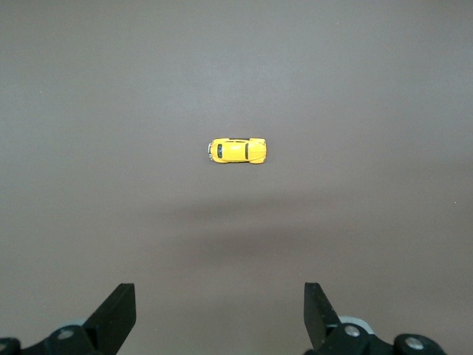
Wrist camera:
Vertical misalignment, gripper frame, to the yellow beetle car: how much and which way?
8.4 centimeters up
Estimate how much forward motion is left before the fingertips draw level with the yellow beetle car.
Around 36.8 centimeters
